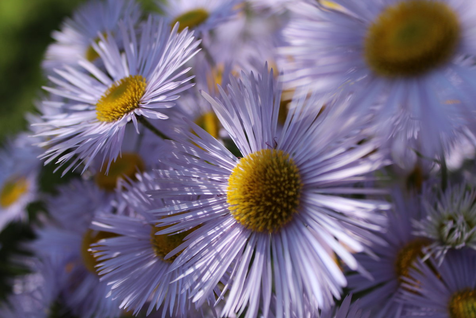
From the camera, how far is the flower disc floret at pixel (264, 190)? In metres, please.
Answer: 0.10 m.
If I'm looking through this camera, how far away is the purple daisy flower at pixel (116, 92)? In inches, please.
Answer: 5 in.
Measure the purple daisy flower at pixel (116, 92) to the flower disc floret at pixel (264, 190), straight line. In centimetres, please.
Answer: 4 cm.
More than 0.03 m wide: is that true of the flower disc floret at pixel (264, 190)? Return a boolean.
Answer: False
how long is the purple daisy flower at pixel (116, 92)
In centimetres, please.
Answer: 4 cm.
